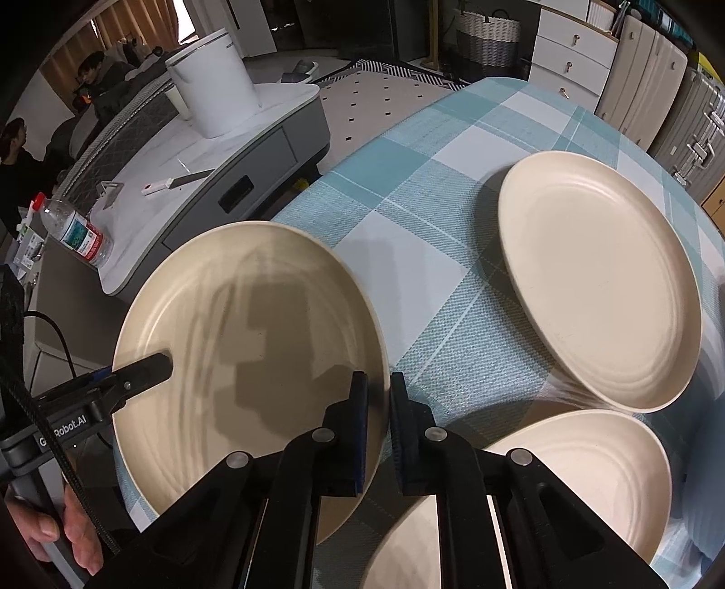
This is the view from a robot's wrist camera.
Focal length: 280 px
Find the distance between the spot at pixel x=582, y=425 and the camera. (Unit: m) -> It's about 0.102 m away.
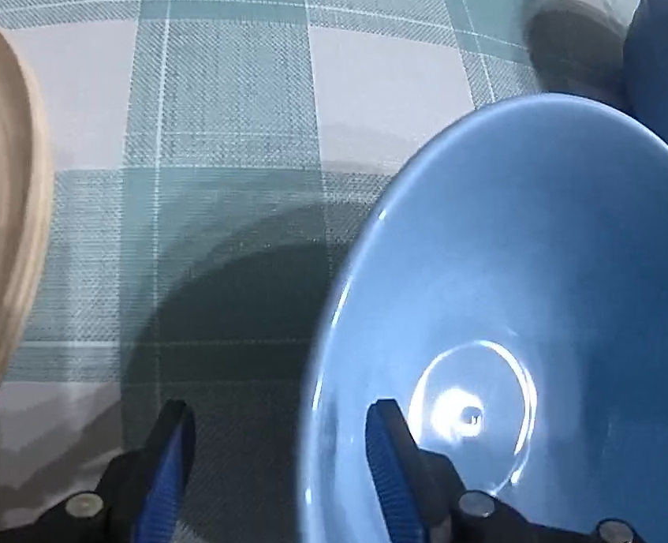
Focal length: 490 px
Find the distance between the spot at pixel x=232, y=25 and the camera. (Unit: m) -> It's about 0.186 m away.
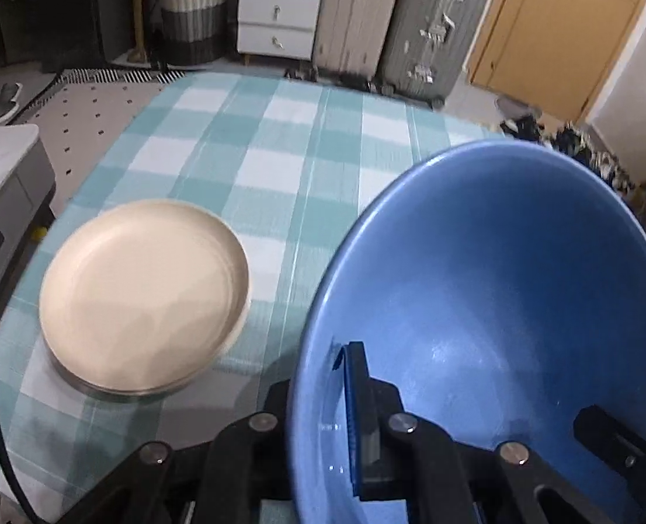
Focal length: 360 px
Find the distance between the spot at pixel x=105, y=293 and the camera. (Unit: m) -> It's about 0.291 m away.
